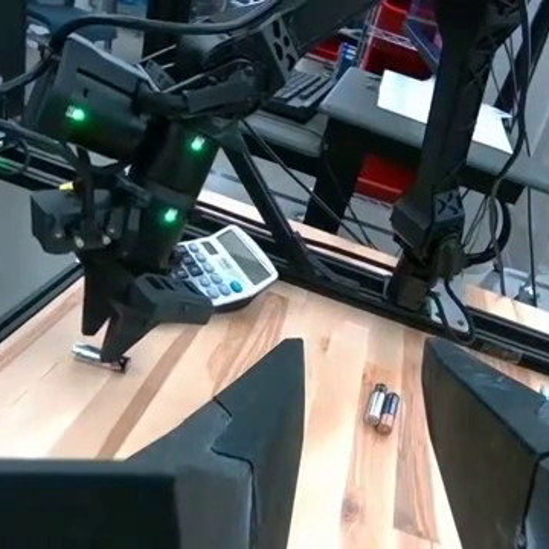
[request] Measure the gap from the fingertips to the black-and-copper battery near 391,406. Tell me briefly.
[reply] The gap is 399 mm.
[request] Tell me if the silver battery near 86,353 is further right than the fingers.
[reply] no
